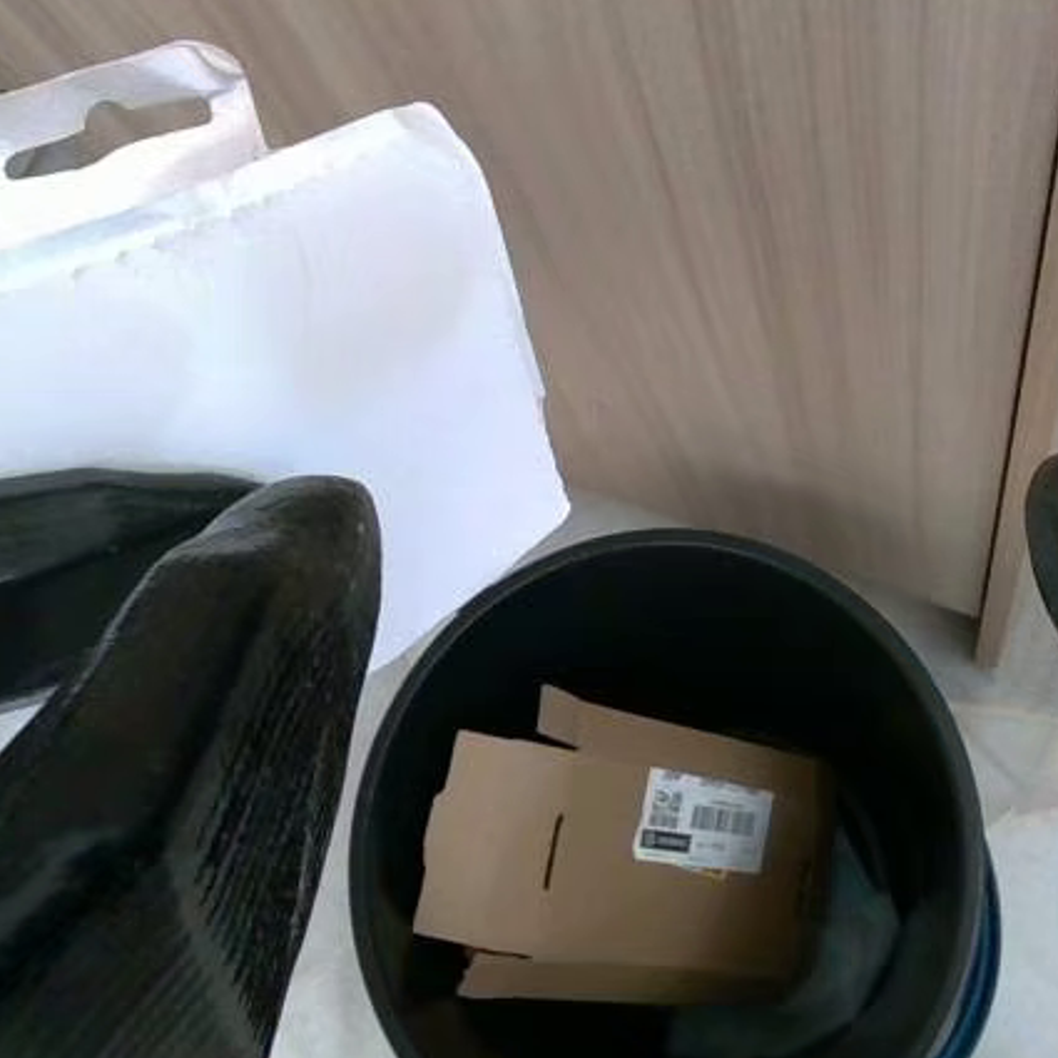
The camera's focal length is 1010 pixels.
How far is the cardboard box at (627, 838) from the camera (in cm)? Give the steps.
True size ≈ 15.4 cm
Edges: (606, 1000), (644, 721)
Apparent size = sqrt((644 - 606)^2 + (1000 - 721)^2) = 282 px
Depth = focal length * true size / apparent size = 1010 * 15.4 / 282 = 55.2 cm
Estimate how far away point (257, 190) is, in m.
0.115
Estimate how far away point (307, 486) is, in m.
0.094
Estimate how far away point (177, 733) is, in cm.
5.9
